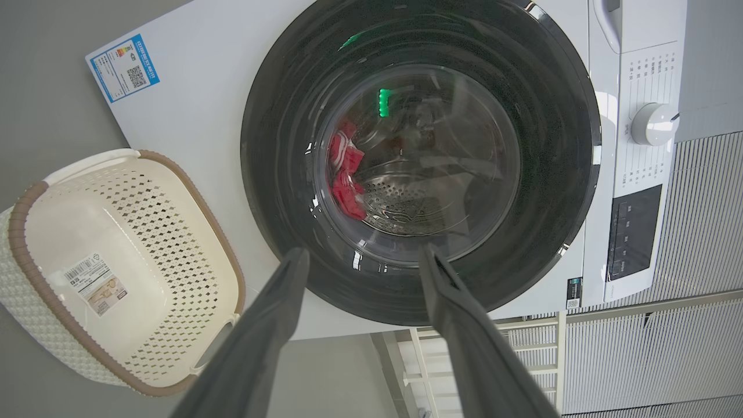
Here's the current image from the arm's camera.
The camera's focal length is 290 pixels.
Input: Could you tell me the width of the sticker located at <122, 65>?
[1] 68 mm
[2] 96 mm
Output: 1
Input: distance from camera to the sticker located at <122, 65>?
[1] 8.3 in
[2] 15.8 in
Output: 2
